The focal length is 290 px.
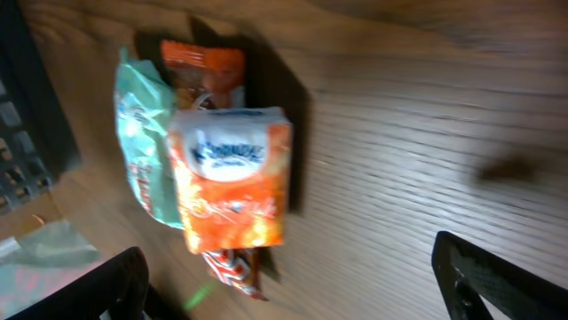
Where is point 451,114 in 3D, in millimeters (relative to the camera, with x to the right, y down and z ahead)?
(58, -15, 98)

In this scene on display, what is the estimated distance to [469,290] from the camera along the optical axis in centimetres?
8.1

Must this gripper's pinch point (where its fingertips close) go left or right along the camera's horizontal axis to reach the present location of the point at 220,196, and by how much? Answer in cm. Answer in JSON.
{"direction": "left", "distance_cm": 2.8}

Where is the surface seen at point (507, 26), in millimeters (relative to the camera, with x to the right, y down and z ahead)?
(64, -37, 81)

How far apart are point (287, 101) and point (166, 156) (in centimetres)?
8.8

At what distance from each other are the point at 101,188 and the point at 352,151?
0.408m

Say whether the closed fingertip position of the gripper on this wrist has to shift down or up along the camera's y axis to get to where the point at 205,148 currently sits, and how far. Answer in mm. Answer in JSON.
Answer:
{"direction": "up", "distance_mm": 39}

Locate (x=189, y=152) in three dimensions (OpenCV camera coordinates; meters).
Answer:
(-0.038, -0.003, 0.120)

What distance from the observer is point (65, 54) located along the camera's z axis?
29.3 cm

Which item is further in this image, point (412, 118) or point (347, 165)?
point (347, 165)

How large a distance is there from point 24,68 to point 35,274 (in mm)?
719

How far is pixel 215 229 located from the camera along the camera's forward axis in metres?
0.144

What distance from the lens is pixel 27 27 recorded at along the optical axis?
1.072ft

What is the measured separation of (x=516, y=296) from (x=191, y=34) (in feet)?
0.572

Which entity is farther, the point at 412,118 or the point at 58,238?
the point at 58,238

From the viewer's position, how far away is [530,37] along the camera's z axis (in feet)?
0.258

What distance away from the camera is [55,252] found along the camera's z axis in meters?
0.807

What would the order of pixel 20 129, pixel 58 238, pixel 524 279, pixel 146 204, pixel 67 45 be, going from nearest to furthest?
pixel 524 279 → pixel 146 204 → pixel 67 45 → pixel 20 129 → pixel 58 238

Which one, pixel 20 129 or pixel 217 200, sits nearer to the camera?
pixel 217 200

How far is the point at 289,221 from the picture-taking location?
6.91 inches

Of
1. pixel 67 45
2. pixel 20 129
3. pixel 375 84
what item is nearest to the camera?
pixel 375 84

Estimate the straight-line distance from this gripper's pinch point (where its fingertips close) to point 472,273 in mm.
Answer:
54

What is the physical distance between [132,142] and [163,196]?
0.136 feet

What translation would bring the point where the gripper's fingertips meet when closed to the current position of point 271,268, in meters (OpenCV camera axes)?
(-0.007, 0.045, 0.117)

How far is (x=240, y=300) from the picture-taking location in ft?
0.878

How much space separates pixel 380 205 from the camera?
0.131 meters
